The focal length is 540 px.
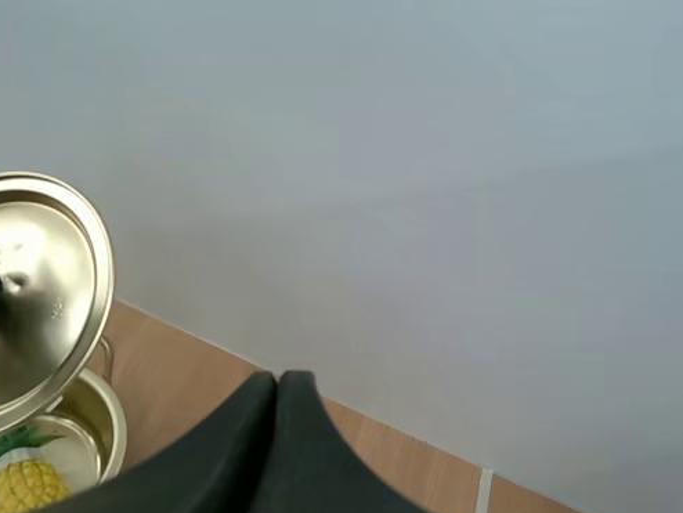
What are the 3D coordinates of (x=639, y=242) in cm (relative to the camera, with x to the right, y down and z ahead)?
(20.0, -0.9, 35.6)

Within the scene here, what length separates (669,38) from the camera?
0.278m

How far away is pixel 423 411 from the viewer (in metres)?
0.548

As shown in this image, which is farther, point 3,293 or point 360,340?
point 360,340

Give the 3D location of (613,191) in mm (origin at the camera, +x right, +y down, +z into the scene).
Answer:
(174, -42, 340)

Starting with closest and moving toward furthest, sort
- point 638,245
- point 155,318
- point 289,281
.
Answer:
1. point 638,245
2. point 289,281
3. point 155,318

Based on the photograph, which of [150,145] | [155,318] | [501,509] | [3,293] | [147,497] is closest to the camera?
[147,497]

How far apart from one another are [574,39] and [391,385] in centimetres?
35.8

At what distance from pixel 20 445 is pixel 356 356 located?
0.951 ft

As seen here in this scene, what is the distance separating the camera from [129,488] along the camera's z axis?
63mm

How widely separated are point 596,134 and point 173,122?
30.6 cm

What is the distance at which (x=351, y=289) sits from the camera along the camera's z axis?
472 millimetres

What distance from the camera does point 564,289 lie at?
0.399 meters

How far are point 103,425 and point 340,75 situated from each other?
338 millimetres

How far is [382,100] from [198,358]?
14.28 inches

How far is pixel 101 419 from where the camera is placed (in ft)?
1.461

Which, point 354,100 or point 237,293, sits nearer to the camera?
point 354,100

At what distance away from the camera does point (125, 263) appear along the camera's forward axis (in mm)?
558

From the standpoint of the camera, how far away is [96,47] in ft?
1.313

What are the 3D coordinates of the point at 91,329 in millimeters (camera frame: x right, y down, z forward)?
(-144, 42, 308)

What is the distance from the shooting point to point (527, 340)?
0.443 m

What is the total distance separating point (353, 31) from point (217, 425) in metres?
0.296

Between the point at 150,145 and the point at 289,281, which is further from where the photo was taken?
the point at 289,281
